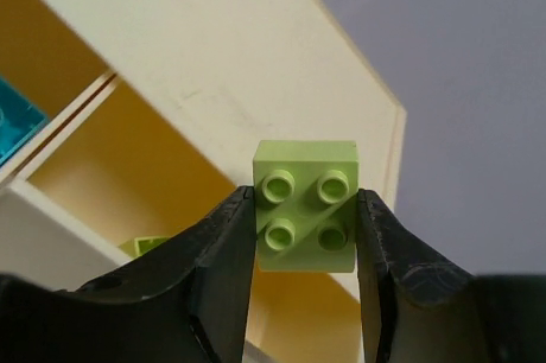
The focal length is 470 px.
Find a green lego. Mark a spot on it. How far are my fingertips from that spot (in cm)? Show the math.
Where the fingertips would meet: at (306, 199), depth ≈ 14.9 cm
Green lego: at (304, 178), depth ≈ 13.8 cm
Forward = object depth − fingertip depth = 13.8 − 14.9 = -1.1 cm
Right of the fingertips ≈ 0.0 cm
Down from the fingertips ≈ -0.7 cm
Total distance = √(forward² + right² + down²) = √((-1.1)² + 0.0² + (-0.7)²) = 1.3 cm
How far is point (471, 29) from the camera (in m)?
0.58
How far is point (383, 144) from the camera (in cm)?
29.1
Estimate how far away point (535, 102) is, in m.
0.59
